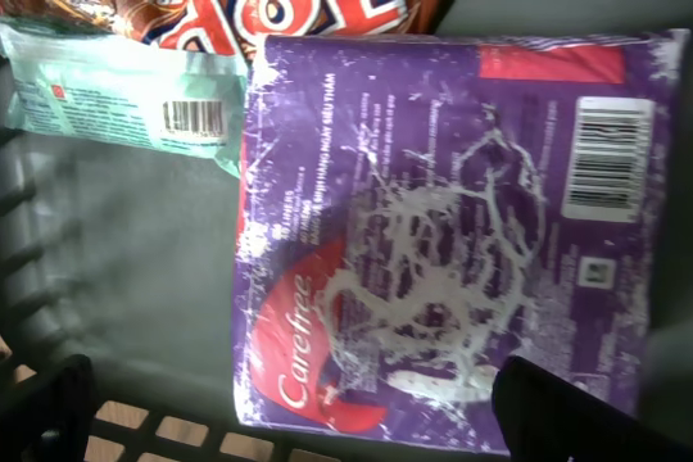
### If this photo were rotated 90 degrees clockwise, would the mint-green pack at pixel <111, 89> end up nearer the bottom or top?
Top

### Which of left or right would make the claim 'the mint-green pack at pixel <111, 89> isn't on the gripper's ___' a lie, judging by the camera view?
Left

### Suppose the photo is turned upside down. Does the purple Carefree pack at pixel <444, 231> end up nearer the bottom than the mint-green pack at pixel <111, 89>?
No

